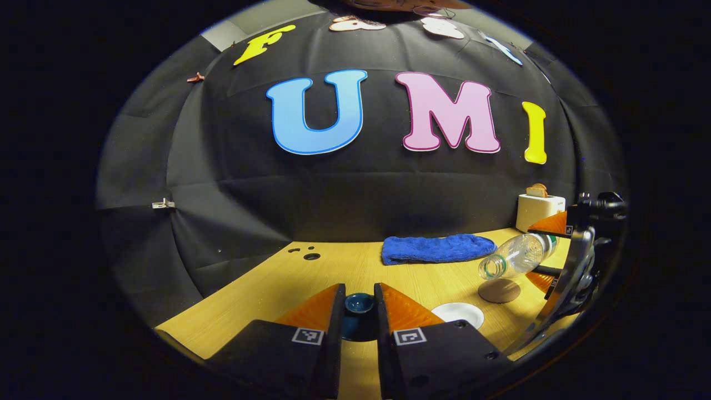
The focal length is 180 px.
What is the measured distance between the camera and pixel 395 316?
0.085 metres

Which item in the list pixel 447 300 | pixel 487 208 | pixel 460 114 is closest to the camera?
pixel 447 300

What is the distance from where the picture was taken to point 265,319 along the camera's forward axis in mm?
219

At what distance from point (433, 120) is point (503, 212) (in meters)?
0.455

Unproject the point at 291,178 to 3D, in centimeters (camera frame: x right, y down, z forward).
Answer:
(-19.7, -8.7, 51.7)

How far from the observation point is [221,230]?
553 millimetres

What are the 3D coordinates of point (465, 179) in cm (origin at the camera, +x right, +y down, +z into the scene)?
(33.9, -8.1, 46.6)

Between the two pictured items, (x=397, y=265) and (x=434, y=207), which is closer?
(x=397, y=265)

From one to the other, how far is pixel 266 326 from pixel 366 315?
2.85 inches

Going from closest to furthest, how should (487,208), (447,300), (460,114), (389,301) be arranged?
(389,301) → (447,300) → (460,114) → (487,208)

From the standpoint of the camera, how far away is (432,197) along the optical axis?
0.501 metres

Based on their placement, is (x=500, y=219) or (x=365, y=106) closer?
(x=365, y=106)

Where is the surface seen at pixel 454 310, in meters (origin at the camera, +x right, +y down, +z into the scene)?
(0.167, 0.205, 0.211)

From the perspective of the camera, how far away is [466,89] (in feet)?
1.188

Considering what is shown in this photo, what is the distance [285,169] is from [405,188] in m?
0.364

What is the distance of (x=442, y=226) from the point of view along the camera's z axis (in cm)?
53.8

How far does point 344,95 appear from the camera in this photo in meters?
0.415

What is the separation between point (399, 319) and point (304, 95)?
582mm

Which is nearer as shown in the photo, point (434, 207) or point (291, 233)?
point (434, 207)

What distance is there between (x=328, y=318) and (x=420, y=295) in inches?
11.02

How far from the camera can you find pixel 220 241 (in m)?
0.550

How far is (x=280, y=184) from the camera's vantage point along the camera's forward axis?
1.736ft

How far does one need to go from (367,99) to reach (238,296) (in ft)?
2.131
